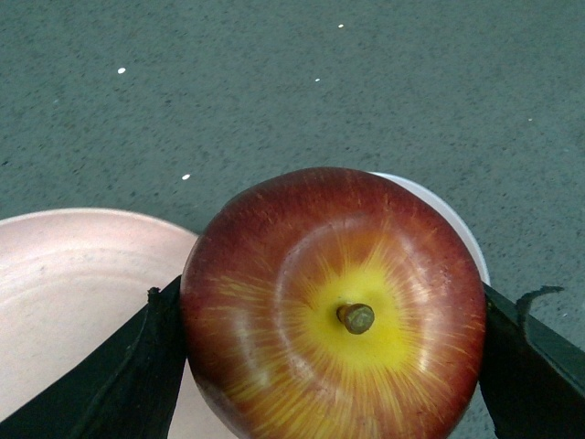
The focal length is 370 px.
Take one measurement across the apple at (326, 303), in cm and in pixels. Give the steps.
Real size ≈ 6.9 cm
Edges: (180, 303), (484, 303)
Size in pixels = 484 - 180 = 304 px
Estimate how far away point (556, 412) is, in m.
0.064
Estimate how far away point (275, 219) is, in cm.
7.9
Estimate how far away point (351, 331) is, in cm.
7.3
